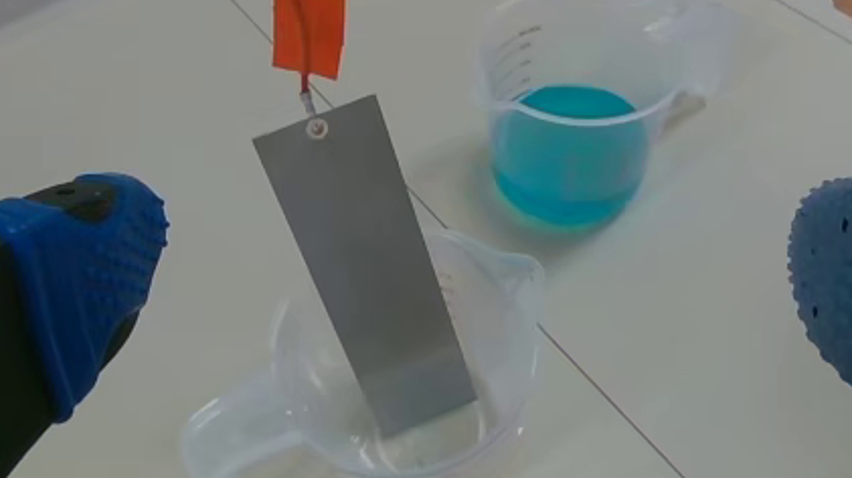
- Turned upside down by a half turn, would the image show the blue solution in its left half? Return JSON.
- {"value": "yes"}
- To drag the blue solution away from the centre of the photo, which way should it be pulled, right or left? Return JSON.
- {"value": "right"}
